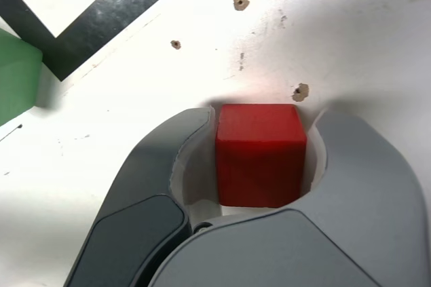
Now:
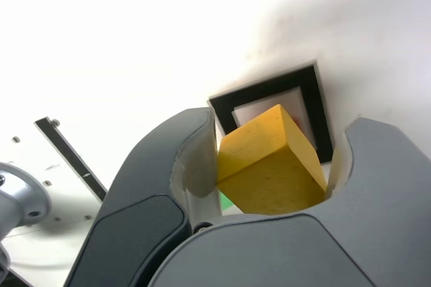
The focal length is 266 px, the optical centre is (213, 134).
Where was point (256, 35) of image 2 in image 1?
out of view
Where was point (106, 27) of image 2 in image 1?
out of view
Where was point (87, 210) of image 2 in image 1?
out of view
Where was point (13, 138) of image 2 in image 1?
out of view
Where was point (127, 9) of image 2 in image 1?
out of view
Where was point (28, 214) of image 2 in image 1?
out of view
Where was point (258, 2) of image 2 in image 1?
out of view
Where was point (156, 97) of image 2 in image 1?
out of view
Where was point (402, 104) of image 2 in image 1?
out of view
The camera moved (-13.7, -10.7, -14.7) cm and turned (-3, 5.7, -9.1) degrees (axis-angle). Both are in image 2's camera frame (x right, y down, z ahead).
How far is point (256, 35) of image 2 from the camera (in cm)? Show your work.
Same point in image 1: out of view, so can't triangulate
Depth by eye ≈ 21.2 cm
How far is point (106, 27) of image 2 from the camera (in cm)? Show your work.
Same point in image 1: out of view, so can't triangulate
Depth by eye ≈ 22.4 cm
